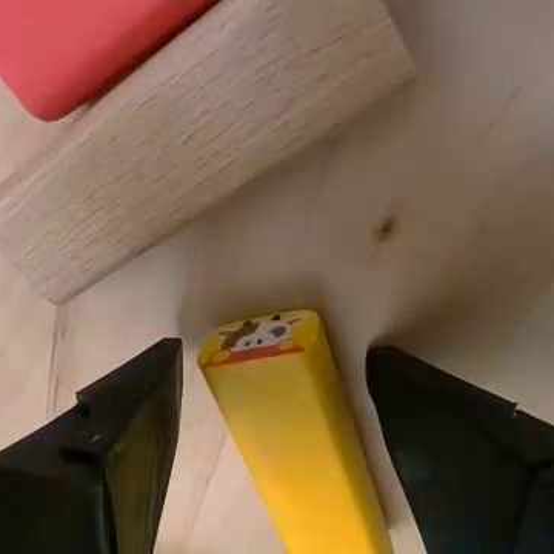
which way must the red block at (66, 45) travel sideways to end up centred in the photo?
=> right
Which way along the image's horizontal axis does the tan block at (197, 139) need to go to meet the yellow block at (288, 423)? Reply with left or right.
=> right
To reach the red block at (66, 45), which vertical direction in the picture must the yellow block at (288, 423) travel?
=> up
